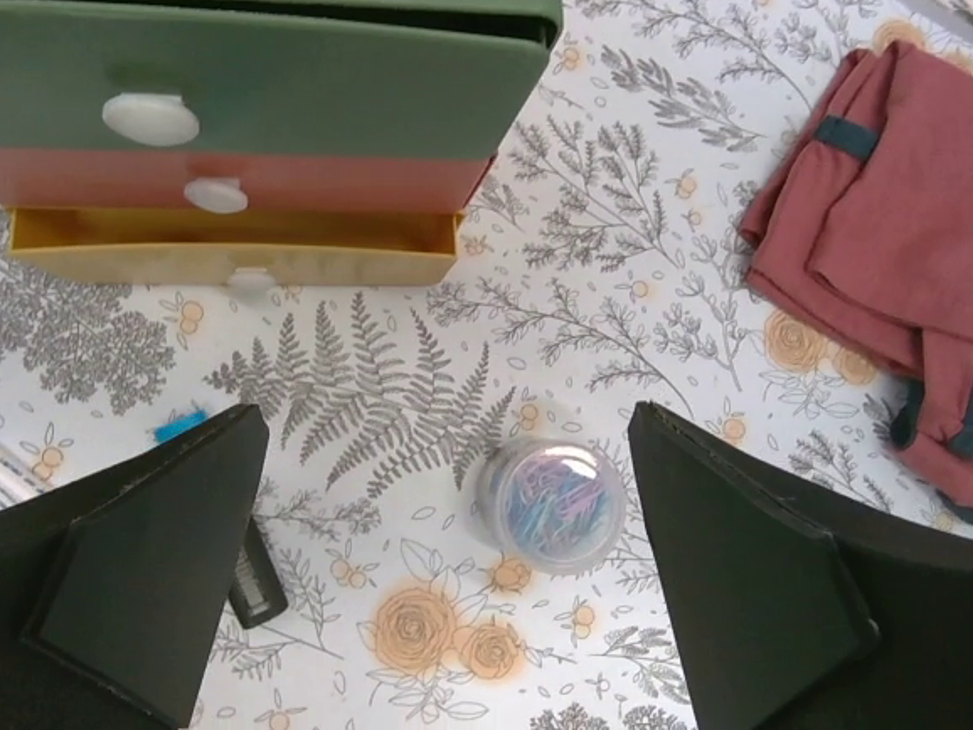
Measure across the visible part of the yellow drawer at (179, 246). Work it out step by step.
Physical size ≈ 18.2 cm
Endpoints: (10, 243), (455, 253)
Size in pixels = sqrt((455 - 10)^2 + (253 - 243)^2) = 445 px
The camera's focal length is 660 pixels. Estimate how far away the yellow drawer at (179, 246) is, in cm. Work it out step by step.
Distance = focal length * physical size / size in pixels = 660 * 18.2 / 445 = 27.0 cm
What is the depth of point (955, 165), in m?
0.370
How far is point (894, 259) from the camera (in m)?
0.365
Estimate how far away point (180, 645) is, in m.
0.104
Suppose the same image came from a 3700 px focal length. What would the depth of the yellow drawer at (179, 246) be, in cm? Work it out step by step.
Distance = focal length * physical size / size in pixels = 3700 * 18.2 / 445 = 151.3 cm
